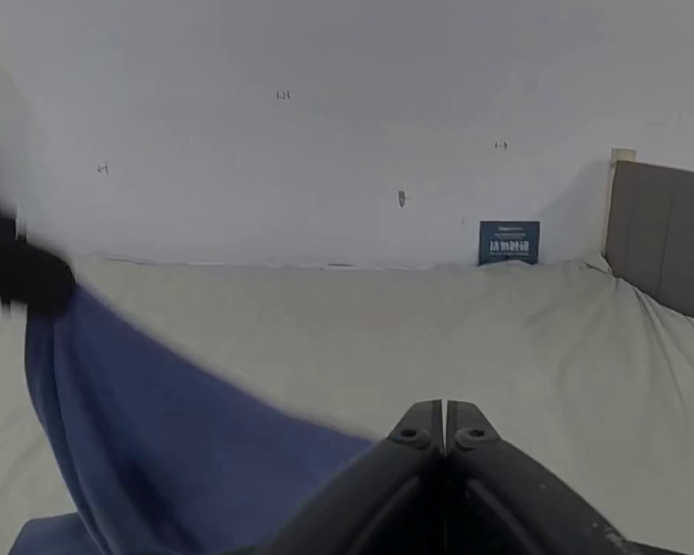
- quick q: the spot at (433, 38) farther from cam than the spot at (232, 362)? (yes/no)
- yes
- Is the spot at (230, 179) at a shallower depth than the spot at (304, 18)? (yes/no)
- no
- Find the distance between the spot at (413, 116) and the spot at (433, 38).
- 8.9 in
- Based on this photo, what's the distance between the spot at (218, 190) and the spot at (232, 362)?
- 27.6 in
